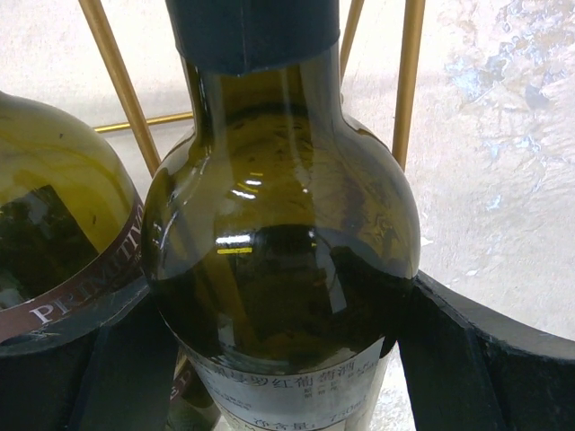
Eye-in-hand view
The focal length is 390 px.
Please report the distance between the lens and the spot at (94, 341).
roughly 7.9 centimeters
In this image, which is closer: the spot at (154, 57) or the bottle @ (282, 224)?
the bottle @ (282, 224)
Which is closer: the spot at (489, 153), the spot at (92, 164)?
the spot at (92, 164)
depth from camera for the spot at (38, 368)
roughly 6.0 centimeters
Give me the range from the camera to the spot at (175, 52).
roughly 28.4 centimeters
